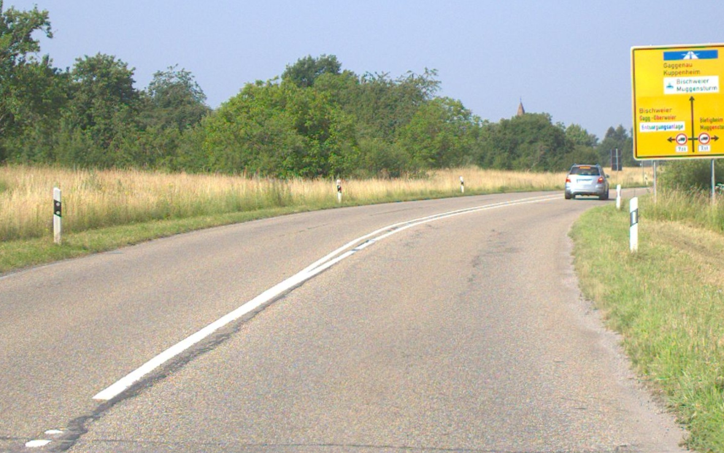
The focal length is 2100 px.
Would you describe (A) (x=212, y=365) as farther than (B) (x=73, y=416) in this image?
Yes

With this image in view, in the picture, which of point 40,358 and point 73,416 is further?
point 40,358

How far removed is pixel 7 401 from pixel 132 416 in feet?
3.45

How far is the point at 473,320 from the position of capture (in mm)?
21902

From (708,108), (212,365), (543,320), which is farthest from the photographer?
(708,108)

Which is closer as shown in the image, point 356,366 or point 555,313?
point 356,366

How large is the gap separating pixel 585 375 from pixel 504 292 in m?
10.3

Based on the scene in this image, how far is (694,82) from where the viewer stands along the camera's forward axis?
63.6 metres

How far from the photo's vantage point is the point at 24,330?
1948cm

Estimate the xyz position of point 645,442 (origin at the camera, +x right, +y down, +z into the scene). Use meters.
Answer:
(1.69, 1.28, 12.57)

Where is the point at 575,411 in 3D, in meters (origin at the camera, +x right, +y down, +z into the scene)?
(1.45, 1.24, 14.24)

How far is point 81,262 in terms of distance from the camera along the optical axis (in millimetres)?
31446

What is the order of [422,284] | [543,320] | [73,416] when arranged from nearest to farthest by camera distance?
[73,416]
[543,320]
[422,284]

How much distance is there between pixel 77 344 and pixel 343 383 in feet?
11.5

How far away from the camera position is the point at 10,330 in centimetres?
1951

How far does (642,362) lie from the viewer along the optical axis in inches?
668

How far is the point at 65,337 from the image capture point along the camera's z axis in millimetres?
18809

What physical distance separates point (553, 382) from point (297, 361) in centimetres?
226

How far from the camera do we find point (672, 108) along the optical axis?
209ft

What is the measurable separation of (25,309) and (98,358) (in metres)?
5.17

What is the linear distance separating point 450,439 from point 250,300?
11.5m

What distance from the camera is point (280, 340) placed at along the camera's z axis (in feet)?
62.7

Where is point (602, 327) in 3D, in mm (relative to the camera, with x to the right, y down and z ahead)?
(2417, 1007, 21164)
